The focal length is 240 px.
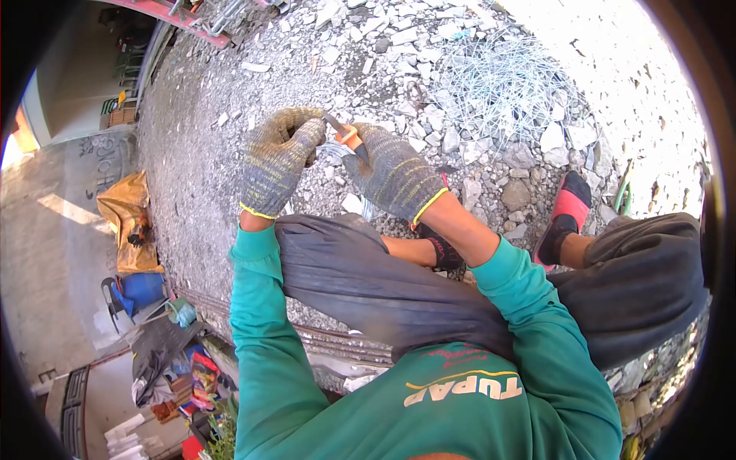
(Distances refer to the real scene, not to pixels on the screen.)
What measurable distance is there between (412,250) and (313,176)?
49.7 cm

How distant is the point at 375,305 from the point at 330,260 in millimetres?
101

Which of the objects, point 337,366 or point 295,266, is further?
point 337,366

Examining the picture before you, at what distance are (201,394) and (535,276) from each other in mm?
2896

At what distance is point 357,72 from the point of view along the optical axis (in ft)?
2.21

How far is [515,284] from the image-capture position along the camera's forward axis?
250mm

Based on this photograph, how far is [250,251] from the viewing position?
0.27m

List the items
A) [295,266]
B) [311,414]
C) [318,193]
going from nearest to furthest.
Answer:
1. [311,414]
2. [295,266]
3. [318,193]

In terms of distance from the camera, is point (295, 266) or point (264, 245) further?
point (295, 266)

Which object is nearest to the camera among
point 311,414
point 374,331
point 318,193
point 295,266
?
point 311,414

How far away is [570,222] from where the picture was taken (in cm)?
38.5

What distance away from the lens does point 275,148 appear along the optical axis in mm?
237

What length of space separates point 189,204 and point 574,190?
7.871 ft

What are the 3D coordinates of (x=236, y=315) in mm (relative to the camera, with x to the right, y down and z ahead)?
(-191, 126, 316)

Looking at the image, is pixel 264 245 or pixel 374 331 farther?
pixel 374 331

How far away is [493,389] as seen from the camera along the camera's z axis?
18.9cm

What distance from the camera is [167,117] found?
5.749 ft

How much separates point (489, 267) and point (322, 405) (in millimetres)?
294

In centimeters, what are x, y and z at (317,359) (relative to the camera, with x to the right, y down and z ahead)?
(-20.3, 60.8, 102.7)

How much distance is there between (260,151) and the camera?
23.2 cm

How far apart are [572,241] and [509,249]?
9.97 inches

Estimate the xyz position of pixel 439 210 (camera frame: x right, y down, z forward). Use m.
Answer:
(0.091, -0.027, 0.254)

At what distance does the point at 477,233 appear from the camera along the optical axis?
9.97 inches
